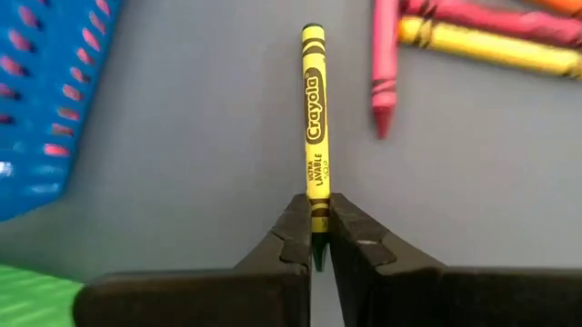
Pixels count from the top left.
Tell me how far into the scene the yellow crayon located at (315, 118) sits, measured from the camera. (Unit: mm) roughly 105 mm
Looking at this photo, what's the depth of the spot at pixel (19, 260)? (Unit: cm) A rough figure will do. roughly 11 cm
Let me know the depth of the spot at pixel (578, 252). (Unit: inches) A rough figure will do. roughly 4 in
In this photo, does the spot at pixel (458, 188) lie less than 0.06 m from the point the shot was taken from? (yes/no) no
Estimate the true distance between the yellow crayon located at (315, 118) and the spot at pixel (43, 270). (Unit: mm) roughly 120 mm
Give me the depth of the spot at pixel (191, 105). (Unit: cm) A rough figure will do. roughly 12 cm
